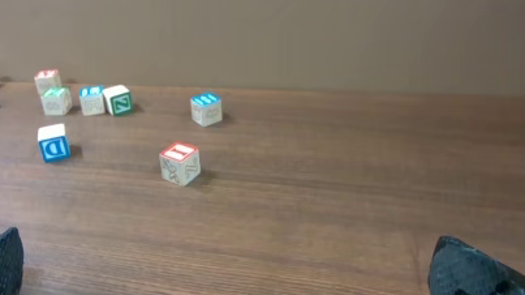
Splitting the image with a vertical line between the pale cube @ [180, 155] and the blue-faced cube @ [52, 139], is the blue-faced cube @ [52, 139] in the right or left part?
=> Left.
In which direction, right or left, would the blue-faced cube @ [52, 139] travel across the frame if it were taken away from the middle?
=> Left.
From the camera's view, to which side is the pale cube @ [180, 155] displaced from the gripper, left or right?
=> Left.
